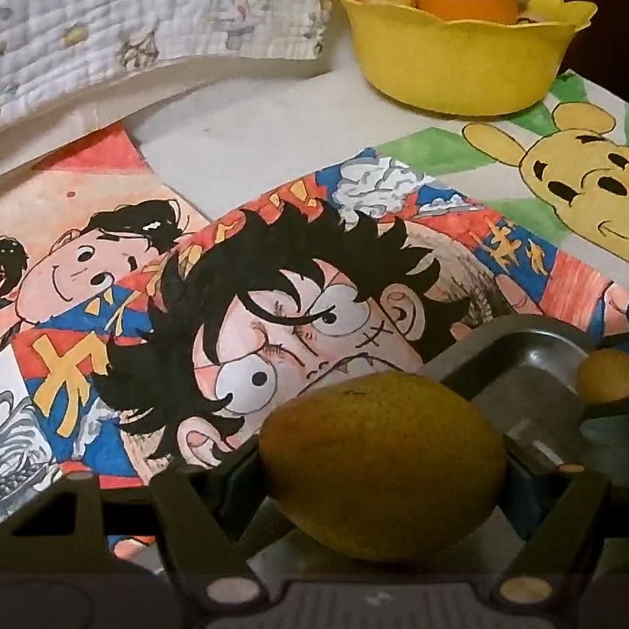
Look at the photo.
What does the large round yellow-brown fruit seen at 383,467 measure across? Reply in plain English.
Roughly 6 cm.

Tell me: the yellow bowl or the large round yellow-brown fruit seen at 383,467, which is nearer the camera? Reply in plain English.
The large round yellow-brown fruit is closer to the camera.

